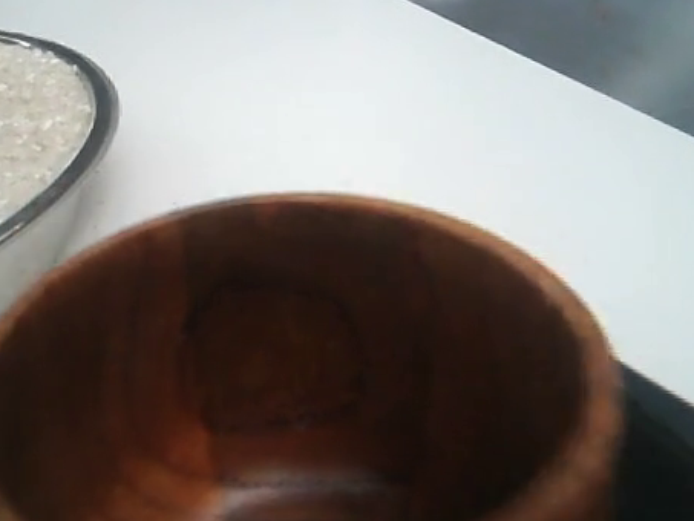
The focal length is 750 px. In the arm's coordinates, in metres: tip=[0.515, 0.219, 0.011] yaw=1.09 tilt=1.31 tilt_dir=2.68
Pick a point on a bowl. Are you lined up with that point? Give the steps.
Bowl: at (278, 409)
Going straight down, the gripper lands at: (299, 485)
Offset right in the picture ≈ -0.004 m
Offset up in the picture ≈ 0.009 m
Picture right, in the arm's axes = (cos(yaw), sin(yaw)) = (cos(1.09), sin(1.09)) = (0.462, 0.887)
Picture up, in the arm's axes = (-sin(yaw), cos(yaw)) = (-0.887, 0.462)
Move = offset right · picture right + offset up · picture up = -0.004 · (0.462, 0.887) + 0.009 · (-0.887, 0.462) = (-0.010, 0.001) m
Target = tip + move = (0.515, 0.219) + (-0.010, 0.001) = (0.505, 0.220) m
Length of the move = √((-0.010)² + 0.001²) = 0.010 m
Lined up (within 0.02 m)? 0.010 < 0.02, so yes
